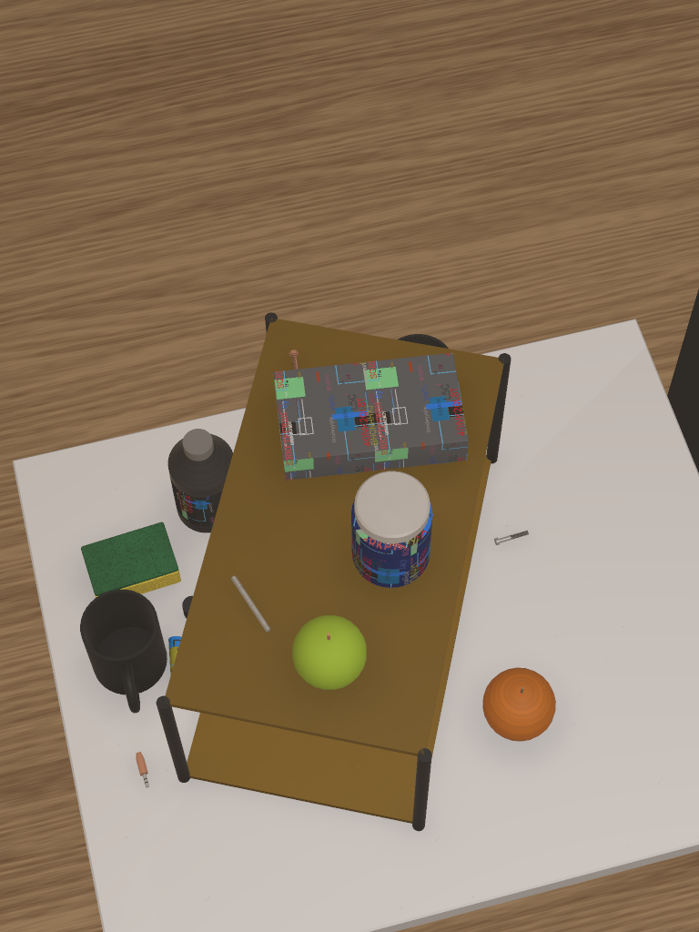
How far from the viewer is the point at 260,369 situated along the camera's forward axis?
1705mm

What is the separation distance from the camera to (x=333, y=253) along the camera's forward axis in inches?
116.99

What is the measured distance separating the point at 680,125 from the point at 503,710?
1699mm

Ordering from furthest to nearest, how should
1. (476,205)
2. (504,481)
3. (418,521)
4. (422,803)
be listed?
(476,205) → (504,481) → (422,803) → (418,521)

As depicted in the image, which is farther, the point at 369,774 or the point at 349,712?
the point at 369,774

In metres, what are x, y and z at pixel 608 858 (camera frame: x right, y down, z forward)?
(0.248, 0.376, 1.676)

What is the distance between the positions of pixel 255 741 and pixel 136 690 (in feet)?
0.42

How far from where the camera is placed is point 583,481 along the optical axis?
6.142 ft

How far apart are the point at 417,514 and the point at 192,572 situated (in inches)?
15.37

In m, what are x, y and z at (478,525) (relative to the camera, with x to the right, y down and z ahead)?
(0.136, 0.063, 1.847)

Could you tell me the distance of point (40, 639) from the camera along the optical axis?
8.648ft

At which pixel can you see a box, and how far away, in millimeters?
(370, 416), 1633 millimeters

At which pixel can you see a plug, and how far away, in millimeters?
[142,767], 1715 millimeters

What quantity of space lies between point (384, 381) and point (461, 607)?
0.28m

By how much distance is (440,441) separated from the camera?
1.62 metres

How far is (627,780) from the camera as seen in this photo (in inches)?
67.45

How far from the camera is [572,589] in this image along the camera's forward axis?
181.2 centimetres

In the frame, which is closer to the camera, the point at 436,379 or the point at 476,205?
the point at 436,379

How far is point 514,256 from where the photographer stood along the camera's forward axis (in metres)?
2.97
